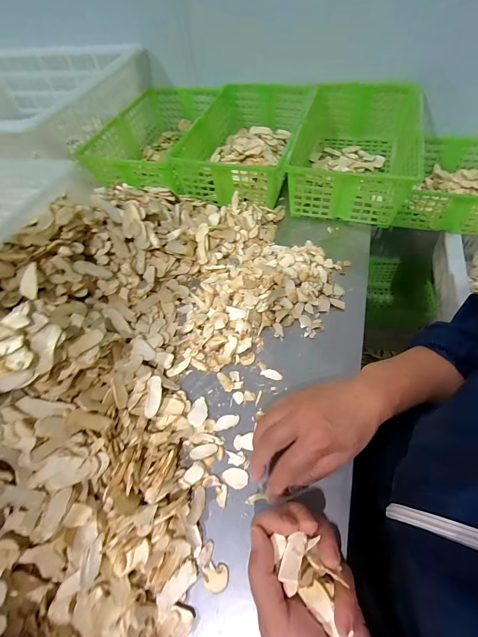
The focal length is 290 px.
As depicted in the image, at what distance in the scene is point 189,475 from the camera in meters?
0.327

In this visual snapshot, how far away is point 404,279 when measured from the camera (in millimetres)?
957

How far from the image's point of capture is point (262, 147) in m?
0.590

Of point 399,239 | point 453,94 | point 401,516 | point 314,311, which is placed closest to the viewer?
point 401,516

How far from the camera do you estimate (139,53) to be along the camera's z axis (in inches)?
28.19

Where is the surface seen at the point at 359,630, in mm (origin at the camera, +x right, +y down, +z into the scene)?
(95, 245, 227)

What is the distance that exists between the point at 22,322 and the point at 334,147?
2.364 ft

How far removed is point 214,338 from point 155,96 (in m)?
0.744

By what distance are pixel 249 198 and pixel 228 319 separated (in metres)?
0.275

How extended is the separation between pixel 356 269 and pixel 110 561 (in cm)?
49.7

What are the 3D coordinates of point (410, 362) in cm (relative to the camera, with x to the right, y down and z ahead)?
(18.6, 4.7, 31.3)

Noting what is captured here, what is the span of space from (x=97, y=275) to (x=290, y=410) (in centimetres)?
30.4

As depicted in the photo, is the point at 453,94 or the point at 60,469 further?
the point at 453,94

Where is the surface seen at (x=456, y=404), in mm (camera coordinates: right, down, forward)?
(177, 70, 236)

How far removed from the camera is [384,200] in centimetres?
48.5

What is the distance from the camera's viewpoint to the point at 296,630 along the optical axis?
21.2 cm

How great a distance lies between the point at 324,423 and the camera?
278 mm

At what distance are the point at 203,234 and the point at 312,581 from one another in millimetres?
465

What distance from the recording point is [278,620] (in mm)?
214

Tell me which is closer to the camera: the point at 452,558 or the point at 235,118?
the point at 452,558

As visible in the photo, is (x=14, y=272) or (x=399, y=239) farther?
(x=399, y=239)

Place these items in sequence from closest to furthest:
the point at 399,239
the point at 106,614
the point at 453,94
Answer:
the point at 106,614
the point at 453,94
the point at 399,239

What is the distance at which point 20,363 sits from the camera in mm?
285
